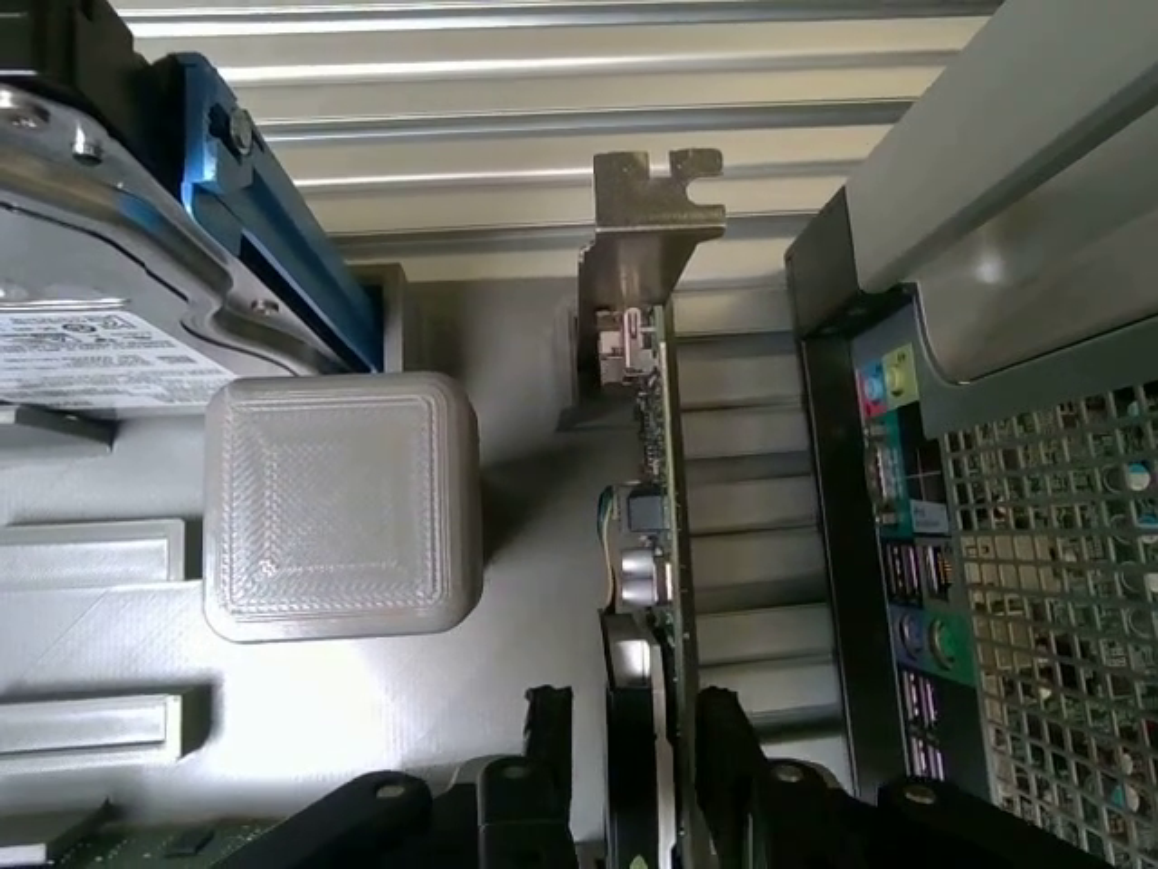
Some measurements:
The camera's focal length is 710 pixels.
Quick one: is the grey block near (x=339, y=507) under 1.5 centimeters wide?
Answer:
No.
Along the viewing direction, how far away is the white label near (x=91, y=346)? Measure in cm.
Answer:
13.5 centimeters, roughly.
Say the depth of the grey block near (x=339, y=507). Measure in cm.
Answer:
Looks like 7.4 centimeters.
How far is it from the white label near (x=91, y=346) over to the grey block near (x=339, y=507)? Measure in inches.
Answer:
Approximately 3.7 inches.
